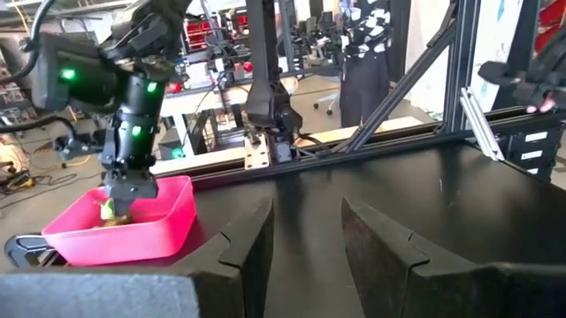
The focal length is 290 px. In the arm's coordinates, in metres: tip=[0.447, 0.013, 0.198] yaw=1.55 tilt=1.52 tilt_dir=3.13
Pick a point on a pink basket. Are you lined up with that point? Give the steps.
Pink basket: pixel (133, 240)
Going straight down, the gripper lands: below the image
Error right in the image: about -0.247 m
Error up in the image: about 0.217 m
Image right, in the arm's axes = (cos(yaw), sin(yaw)) = (cos(1.55), sin(1.55)) = (0.021, 1.000)
Image up, in the arm's axes = (-sin(yaw), cos(yaw)) = (-1.000, 0.021)
Move = error right * image right + error up * image up = -0.247 * (0.021, 1.000) + 0.217 * (-1.000, 0.021) = (-0.222, -0.242) m
New position = tip + move = (0.447, 0.013) + (-0.222, -0.242) = (0.225, -0.229) m
Distance to move = sqrt((-0.222)^2 + (-0.242)^2) = 0.328 m
Lined up (within 0.02 m)? 0.328 >= 0.02, so no
